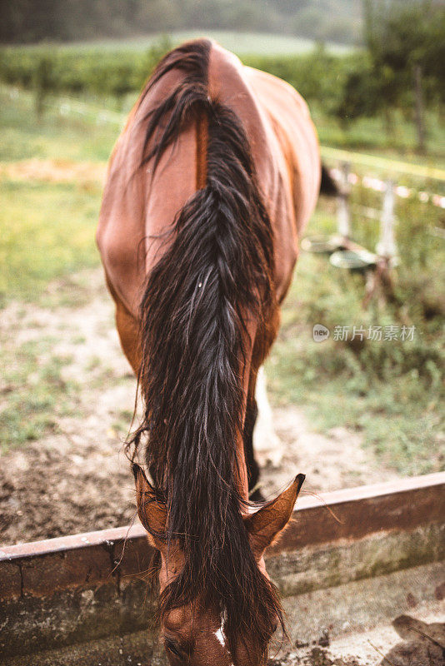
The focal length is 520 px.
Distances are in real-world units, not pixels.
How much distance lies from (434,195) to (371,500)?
266 centimetres

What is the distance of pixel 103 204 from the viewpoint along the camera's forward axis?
1838 mm

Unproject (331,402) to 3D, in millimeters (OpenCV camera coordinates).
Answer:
(645, 413, 3066)

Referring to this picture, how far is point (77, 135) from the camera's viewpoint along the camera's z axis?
1603 centimetres

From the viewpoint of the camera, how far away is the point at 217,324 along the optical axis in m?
1.15

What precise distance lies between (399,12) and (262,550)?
1504 cm

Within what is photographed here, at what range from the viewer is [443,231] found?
4551 millimetres

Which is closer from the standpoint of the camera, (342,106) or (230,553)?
(230,553)

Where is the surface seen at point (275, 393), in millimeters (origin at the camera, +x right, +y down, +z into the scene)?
(328, 375, 3207)

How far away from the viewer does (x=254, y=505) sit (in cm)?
105

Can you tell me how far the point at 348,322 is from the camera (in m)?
3.44

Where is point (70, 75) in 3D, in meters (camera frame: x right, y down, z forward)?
(-8.23, -13.95, 27.97)

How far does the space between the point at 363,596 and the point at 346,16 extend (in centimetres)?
2195

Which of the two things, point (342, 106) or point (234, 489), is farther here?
point (342, 106)

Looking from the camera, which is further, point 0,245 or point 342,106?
point 342,106

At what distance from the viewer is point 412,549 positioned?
6.30 feet

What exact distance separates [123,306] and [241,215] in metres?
0.76

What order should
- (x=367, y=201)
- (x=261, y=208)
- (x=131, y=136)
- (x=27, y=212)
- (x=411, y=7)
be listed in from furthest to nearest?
(x=411, y=7), (x=27, y=212), (x=367, y=201), (x=131, y=136), (x=261, y=208)

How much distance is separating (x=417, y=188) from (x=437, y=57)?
12826 mm

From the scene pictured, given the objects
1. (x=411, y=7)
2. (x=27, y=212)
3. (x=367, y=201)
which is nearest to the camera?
(x=367, y=201)

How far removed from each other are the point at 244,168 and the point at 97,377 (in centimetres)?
216

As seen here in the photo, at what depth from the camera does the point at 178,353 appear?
45.2 inches

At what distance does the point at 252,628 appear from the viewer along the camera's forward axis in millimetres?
984
